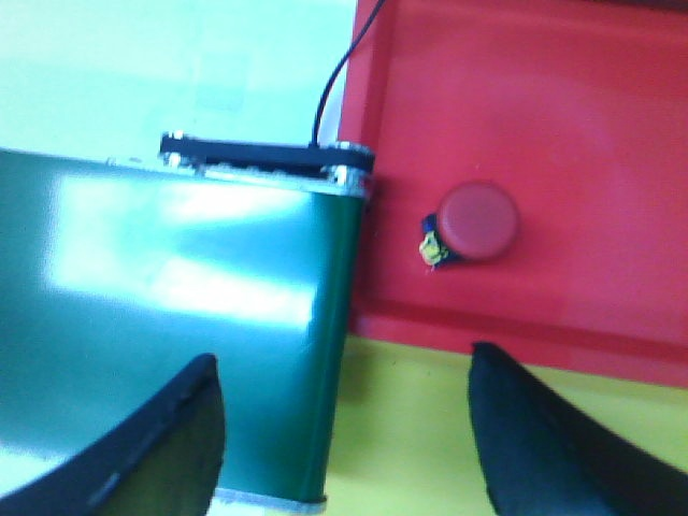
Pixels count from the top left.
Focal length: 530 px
If the red plastic tray located at (553, 99) were knocked straight sideways toward the closer of the photo's left and right edges, which edge would it head for, left or right? Format: JSON

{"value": "right"}

Would it be wrong to say the red button located at (478, 217) is in the left half of the picture? Format: JSON

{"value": "yes"}

For someone standing in front of the camera and facing it, is the red button located at (478, 217) to their right or left? Format: JSON

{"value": "left"}

Were the photo reflected across its vertical midline, where would the red plastic tray located at (553, 99) end up, left or right? Format: JSON

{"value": "left"}

